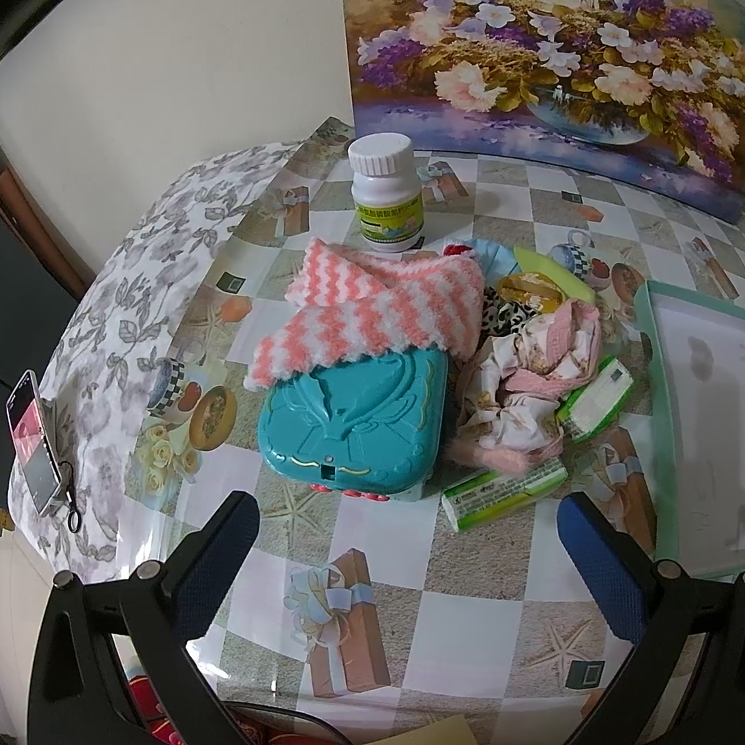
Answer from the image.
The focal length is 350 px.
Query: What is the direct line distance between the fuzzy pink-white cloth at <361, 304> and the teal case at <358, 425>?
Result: about 2.4 in
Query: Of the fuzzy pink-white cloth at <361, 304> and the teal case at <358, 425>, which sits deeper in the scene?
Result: the fuzzy pink-white cloth
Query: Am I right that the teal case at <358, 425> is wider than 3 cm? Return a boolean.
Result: true
